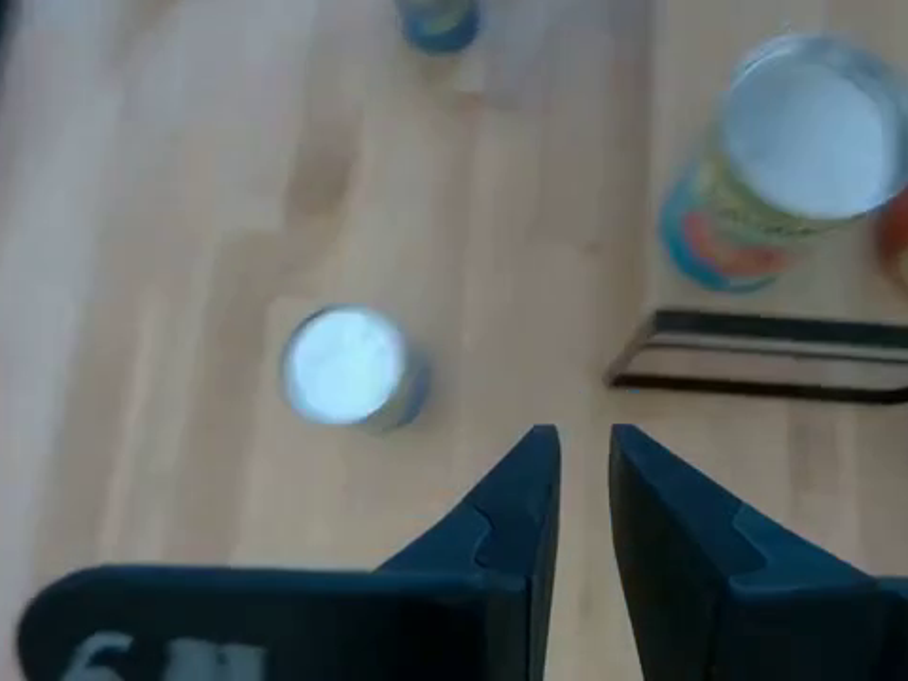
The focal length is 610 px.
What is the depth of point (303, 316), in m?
0.444
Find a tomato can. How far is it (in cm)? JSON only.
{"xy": [806, 154], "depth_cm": 20.9}
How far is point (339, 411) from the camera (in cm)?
33.9
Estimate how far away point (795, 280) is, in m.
0.296
